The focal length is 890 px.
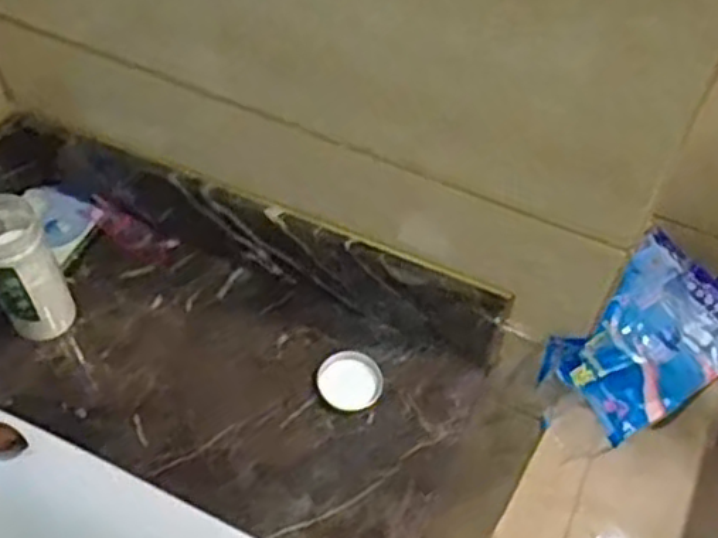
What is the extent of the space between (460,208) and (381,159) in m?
0.08

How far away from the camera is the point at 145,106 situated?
86.8 centimetres

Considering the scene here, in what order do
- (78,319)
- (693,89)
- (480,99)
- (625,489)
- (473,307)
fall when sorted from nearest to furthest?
1. (693,89)
2. (480,99)
3. (473,307)
4. (78,319)
5. (625,489)

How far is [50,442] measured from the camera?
2.222ft

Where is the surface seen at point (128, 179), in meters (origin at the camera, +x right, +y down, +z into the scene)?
(-0.228, -0.089, 0.886)

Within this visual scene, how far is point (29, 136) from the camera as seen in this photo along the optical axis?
0.89 meters

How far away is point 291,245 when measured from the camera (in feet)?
2.71

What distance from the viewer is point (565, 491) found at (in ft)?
4.54

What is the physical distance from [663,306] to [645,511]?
2.289ft

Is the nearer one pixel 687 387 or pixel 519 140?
pixel 519 140

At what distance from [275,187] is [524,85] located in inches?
13.68

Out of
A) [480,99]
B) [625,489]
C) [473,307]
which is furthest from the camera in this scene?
[625,489]

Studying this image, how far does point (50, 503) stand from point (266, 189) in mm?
356

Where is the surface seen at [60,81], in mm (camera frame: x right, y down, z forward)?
(-283, -178, 853)

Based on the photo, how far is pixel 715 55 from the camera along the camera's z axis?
0.52 meters

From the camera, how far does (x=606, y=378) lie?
79.9 centimetres

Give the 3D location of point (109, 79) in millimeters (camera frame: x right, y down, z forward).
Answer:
(-237, -180, 854)

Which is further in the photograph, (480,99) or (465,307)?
(465,307)

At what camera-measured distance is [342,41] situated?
624mm

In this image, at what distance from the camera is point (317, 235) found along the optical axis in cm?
79.5

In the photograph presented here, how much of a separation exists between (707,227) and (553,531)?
1.727 ft

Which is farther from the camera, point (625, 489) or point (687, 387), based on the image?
point (625, 489)

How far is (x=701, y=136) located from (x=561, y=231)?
67.3 cm
